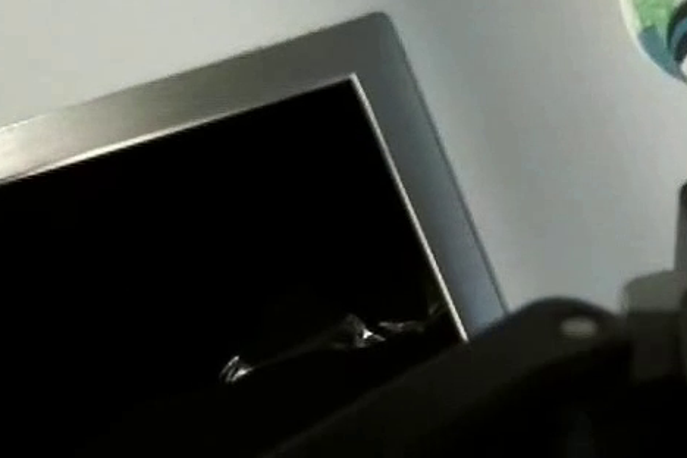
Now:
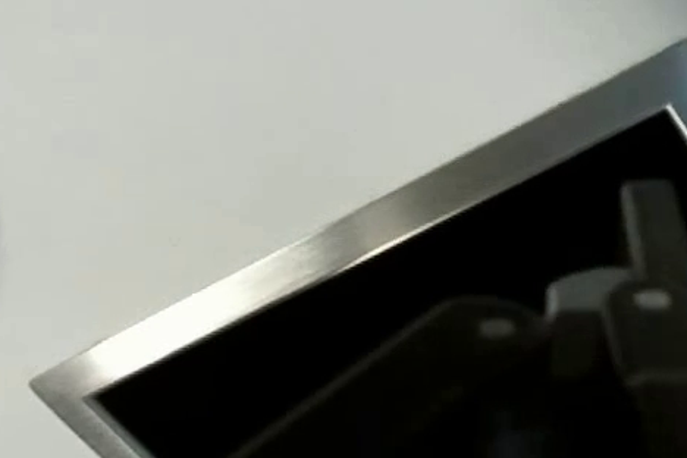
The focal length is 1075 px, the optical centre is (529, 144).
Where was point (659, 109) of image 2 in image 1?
[344, 77]
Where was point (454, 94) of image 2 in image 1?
[136, 21]
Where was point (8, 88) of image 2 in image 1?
out of view
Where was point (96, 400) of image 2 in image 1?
out of view
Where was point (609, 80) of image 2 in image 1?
[299, 37]
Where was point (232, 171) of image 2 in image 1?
out of view
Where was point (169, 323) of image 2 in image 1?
out of view
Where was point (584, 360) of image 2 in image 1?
on the gripper
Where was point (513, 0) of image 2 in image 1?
out of view
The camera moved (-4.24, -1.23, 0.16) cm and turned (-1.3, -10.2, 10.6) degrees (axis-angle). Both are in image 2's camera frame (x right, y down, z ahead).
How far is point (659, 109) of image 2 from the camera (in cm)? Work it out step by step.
Same point in image 1: (344, 77)
Lens distortion: small
Without the rotation = (344, 77) rotated by (1.3, 10.2, -10.6) degrees = (525, 71)
Parallax in x = 525 − 659 = -134 px
Pixels from centre = 525 − 529 = -4 px
Depth = (focal length × move right − pixels from centre × move ahead) / parallax = (1075 × (-4.24) − (-4) × 0.16) / (-134) = (-4558 − (-0.64)) / (-134) = -4557.36 / (-134) = 34.0 cm
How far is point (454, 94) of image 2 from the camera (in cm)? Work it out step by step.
Same point in image 1: (136, 21)
Lens distortion: small
Without the rotation = (136, 21) rotated by (1.3, 10.2, -10.6) degrees = (323, 57)
Parallax in x = 323 − 454 = -131 px
Pixels from centre = 323 − 529 = -206 px
Depth = (focal length × move right − pixels from centre × move ahead) / parallax = (1075 × (-4.24) − (-206) × 0.16) / (-131) = (-4558 − (-32.96)) / (-131) = -4525.04 / (-131) = 34.5 cm
